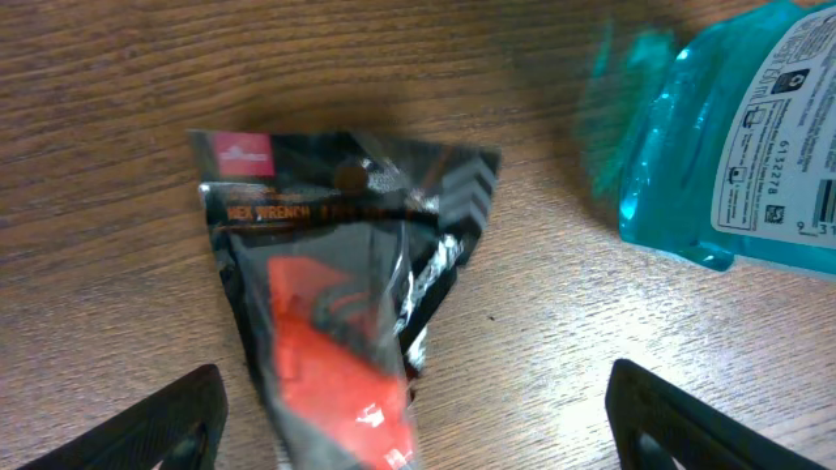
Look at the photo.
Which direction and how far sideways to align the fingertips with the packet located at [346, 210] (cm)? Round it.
That's 2 cm left.

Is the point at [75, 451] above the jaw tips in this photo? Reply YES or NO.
NO.

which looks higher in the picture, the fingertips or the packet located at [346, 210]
In the picture, the packet located at [346, 210] appears higher than the fingertips.

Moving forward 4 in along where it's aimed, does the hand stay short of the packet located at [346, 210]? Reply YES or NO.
NO

